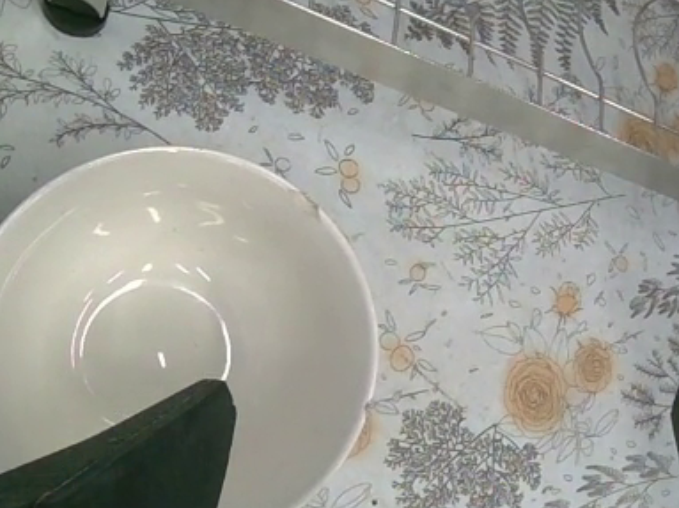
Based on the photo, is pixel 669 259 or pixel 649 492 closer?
pixel 649 492

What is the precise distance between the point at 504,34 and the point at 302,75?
12.5cm

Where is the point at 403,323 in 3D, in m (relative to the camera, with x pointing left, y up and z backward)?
(-0.031, -0.032, -0.356)

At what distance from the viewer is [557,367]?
0.384 m

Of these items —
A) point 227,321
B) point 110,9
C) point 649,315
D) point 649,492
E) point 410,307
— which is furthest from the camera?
point 649,315

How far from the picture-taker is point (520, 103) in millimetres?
314

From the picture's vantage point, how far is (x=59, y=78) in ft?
1.052

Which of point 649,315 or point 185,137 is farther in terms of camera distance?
point 649,315

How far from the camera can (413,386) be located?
351 millimetres

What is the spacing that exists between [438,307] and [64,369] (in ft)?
0.541

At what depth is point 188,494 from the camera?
0.128 meters

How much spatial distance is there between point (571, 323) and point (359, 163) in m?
0.141

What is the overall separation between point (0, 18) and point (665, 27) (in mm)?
372

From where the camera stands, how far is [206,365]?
0.299 meters

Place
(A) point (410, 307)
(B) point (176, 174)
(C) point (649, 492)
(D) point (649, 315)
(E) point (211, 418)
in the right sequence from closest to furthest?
(E) point (211, 418) → (B) point (176, 174) → (A) point (410, 307) → (C) point (649, 492) → (D) point (649, 315)

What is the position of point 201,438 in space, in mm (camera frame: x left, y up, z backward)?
(23, -31, -133)

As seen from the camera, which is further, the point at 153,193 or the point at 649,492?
the point at 649,492

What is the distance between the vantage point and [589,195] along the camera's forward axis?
41.5 centimetres

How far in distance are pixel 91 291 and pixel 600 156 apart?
0.224 meters

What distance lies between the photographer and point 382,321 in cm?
35.2

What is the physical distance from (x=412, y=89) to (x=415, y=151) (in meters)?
0.062

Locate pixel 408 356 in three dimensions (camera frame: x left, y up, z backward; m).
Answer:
(-0.033, -0.048, -0.353)

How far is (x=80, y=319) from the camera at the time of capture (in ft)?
0.922
